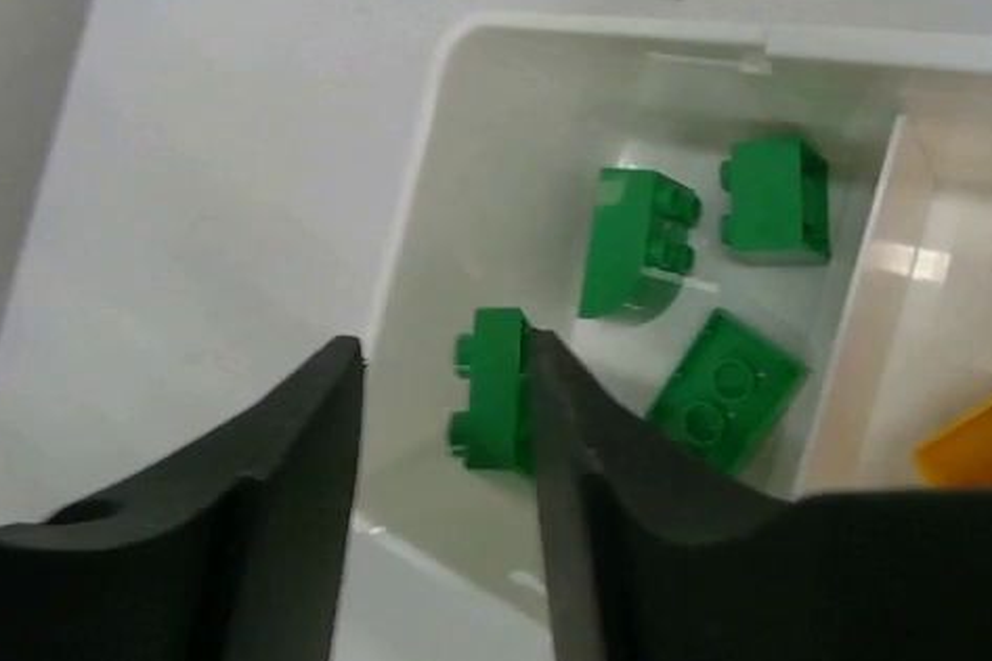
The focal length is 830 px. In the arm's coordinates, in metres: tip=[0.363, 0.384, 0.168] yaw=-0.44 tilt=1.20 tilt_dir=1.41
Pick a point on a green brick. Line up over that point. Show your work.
Green brick: pixel (732, 385)
Spot straight below the gripper: (473, 356)
Offset right in the picture ≈ 0.010 m
Offset up in the picture ≈ -0.001 m
Picture right, in the arm's axes = (cos(yaw), sin(yaw)) = (cos(-0.44), sin(-0.44)) = (0.905, -0.426)
Picture up, in the arm's axes = (-sin(yaw), cos(yaw)) = (0.426, 0.905)
Move = offset right · picture right + offset up · picture up = 0.010 · (0.905, -0.426) + (-0.001) · (0.426, 0.905) = (0.009, -0.005) m
Target = tip + move = (0.363, 0.384) + (0.009, -0.005) = (0.372, 0.379) m
Distance to move = √(0.009² + (-0.005)²) = 0.010 m
Lined up already (within 0.02 m)? 0.010 < 0.02, so yes
